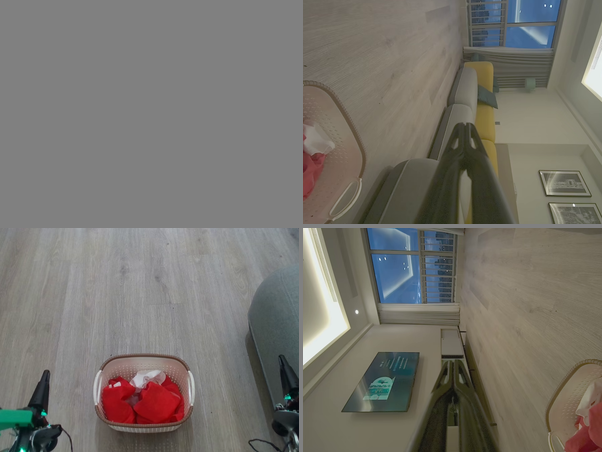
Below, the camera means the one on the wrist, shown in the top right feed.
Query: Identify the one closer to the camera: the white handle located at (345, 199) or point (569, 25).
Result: The white handle located at (345, 199), by the look of it.
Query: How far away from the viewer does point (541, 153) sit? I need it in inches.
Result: About 104.0 inches.
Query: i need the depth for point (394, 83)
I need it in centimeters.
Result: Roughly 94.9 centimeters from the viewpoint.
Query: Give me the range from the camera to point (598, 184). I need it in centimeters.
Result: Looks like 211.3 centimeters.
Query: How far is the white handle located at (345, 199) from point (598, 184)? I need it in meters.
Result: About 3.020 meters apart.
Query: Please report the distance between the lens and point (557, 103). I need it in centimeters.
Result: About 333.4 centimeters from the camera.
